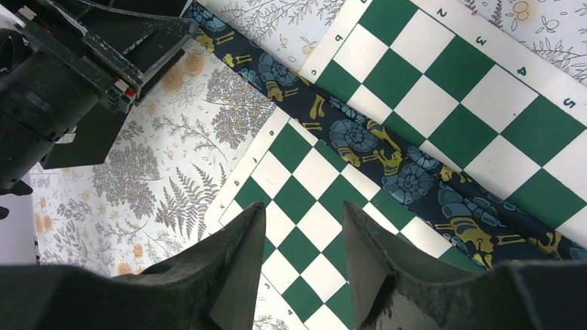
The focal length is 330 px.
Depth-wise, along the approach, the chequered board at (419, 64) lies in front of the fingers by 15.4 cm.
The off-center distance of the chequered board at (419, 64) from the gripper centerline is 9.4 cm right.
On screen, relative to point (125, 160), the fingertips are lower.
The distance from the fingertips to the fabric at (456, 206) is 15.6 cm.
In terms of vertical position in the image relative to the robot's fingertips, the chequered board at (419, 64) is further up.
